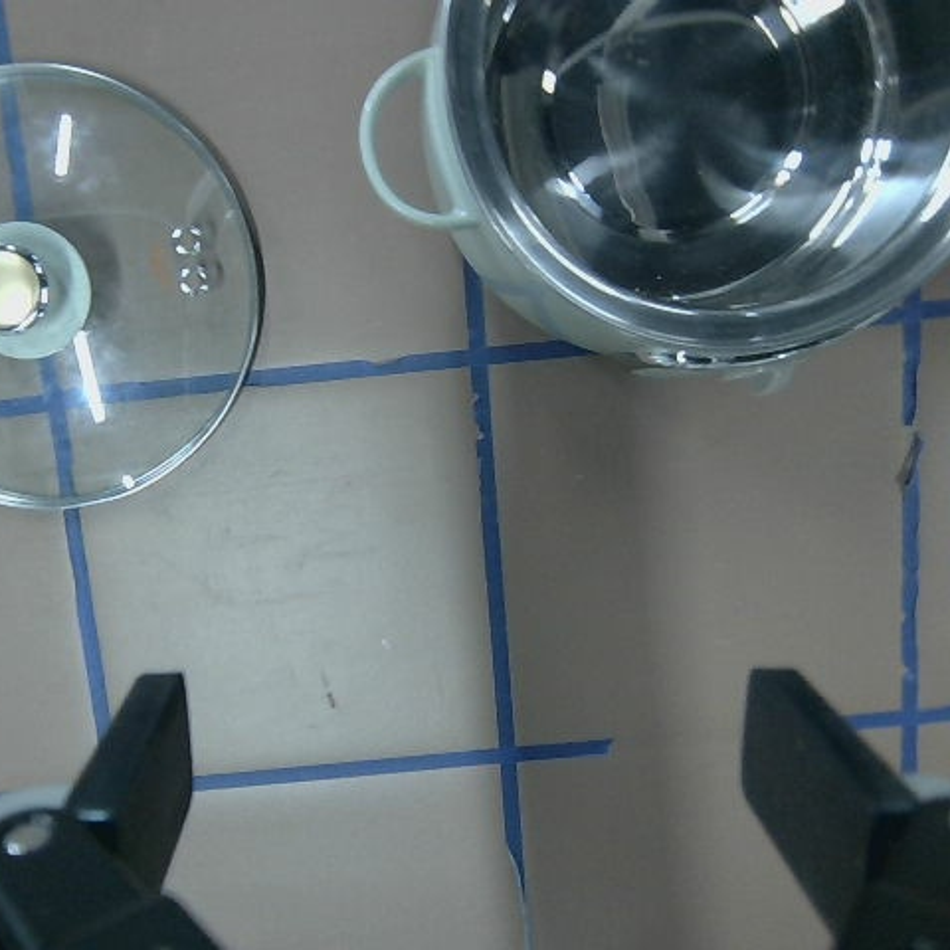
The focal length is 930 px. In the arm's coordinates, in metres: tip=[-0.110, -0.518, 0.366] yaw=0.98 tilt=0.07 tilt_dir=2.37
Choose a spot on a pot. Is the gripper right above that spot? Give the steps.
Pot: at (691, 183)
Spot straight below the gripper: (425, 454)
Offset right in the picture: about 0.131 m
Offset up in the picture: about 0.138 m
Picture right, in the arm's axes = (cos(yaw), sin(yaw)) = (cos(0.98), sin(0.98)) = (0.557, 0.830)
Picture up, in the arm's axes = (-sin(yaw), cos(yaw)) = (-0.830, 0.557)
Move = offset right * picture right + offset up * picture up = 0.131 * (0.557, 0.830) + 0.138 * (-0.830, 0.557) = (-0.042, 0.186) m
Goal = tip + move = (-0.110, -0.518) + (-0.042, 0.186) = (-0.152, -0.332) m
Distance to move = sqrt((-0.042)^2 + 0.186^2) = 0.191 m
Lined up (within 0.02 m)? 0.191 >= 0.02, so no
